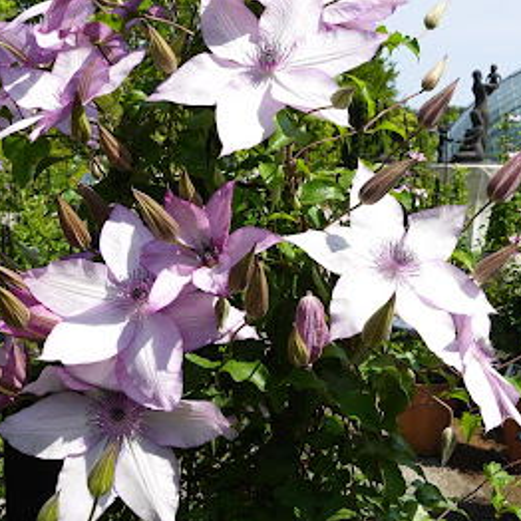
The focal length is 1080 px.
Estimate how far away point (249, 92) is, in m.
0.714
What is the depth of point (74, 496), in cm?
67.4
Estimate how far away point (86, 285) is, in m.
0.696
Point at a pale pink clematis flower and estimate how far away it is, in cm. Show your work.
Pixel: (267, 62)
Opposite edges: (150, 98), (382, 34)
Size in pixels = sqrt((382 - 150)**2 + (98 - 34)**2) = 241 px
Actual size ~ 16.1 cm
Depth = focal length * actual size / size in pixels = 1080 * 16.1 / 241 = 72.1 cm
